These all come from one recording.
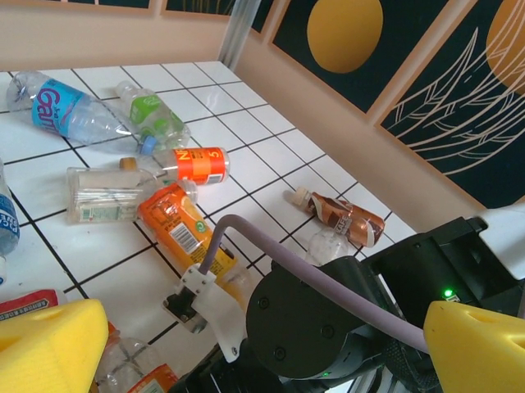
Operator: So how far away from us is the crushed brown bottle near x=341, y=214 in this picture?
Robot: Approx. 0.56 m.
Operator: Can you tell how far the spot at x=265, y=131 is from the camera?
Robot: Approx. 0.73 m.
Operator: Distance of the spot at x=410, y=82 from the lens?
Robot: Approx. 0.68 m.
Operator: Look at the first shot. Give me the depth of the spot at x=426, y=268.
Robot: Approx. 0.20 m.
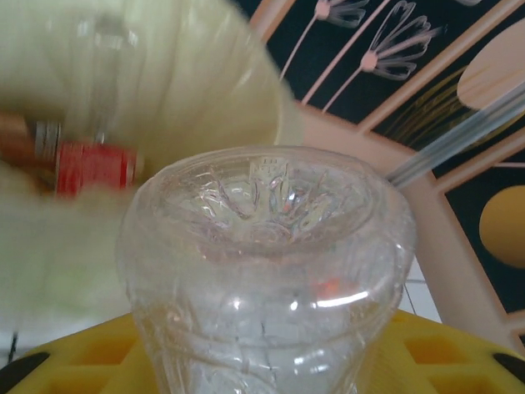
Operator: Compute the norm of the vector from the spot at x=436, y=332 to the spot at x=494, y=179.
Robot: Approx. 0.86 m.
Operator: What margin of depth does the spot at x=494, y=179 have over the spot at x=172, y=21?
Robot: Approx. 0.47 m.
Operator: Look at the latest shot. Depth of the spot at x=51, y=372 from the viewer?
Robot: Approx. 0.06 m.
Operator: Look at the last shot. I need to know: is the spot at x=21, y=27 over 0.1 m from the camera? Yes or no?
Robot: Yes.
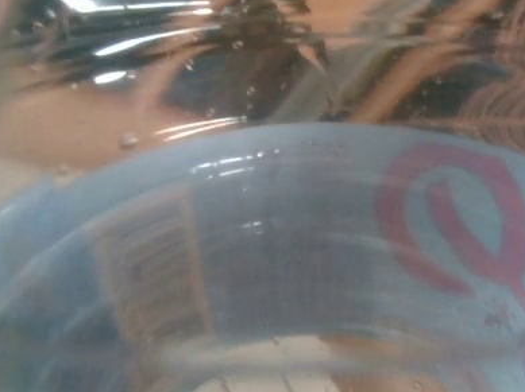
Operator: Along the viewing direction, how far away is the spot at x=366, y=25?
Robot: Approx. 0.77 m.
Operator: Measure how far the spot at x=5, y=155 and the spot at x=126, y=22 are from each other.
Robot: Approx. 0.20 m.
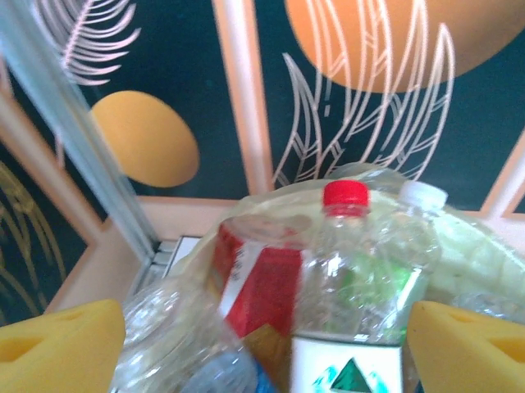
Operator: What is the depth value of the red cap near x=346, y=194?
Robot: Approx. 0.22 m.
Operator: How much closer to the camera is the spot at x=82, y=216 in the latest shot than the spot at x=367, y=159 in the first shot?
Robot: 0.28 m.
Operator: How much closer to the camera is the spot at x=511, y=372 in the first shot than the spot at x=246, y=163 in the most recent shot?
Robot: 0.43 m.
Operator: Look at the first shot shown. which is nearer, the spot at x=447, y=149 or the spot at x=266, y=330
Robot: The spot at x=266, y=330.
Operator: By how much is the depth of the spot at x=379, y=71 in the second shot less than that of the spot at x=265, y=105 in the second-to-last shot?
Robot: 0.18 m.
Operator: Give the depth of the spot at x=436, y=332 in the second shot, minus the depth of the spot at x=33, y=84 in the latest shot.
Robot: -0.33 m.
